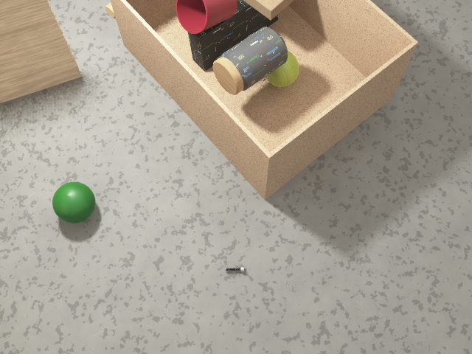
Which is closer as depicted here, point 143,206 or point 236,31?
point 143,206

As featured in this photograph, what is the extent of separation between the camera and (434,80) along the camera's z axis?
106.0 centimetres

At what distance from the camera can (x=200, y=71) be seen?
1067 mm

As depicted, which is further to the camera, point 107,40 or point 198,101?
point 107,40

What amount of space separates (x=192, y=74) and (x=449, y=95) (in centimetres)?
48.1

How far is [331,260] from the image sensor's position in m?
0.935

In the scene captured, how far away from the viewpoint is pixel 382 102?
102.3 cm

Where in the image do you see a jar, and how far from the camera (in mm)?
(251, 60), 920 mm

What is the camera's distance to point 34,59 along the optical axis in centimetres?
97.5

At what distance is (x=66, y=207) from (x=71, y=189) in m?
0.030

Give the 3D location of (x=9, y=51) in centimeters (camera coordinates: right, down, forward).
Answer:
(-36.2, -20.0, 93.8)

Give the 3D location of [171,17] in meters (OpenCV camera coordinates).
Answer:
(-0.123, -0.304, 1.113)

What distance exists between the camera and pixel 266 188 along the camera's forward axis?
0.928 meters

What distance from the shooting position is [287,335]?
0.891 m

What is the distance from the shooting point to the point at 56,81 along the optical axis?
3.442 ft

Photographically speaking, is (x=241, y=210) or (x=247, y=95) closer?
(x=241, y=210)

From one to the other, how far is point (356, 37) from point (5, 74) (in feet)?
1.958

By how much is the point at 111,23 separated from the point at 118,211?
14.88 inches
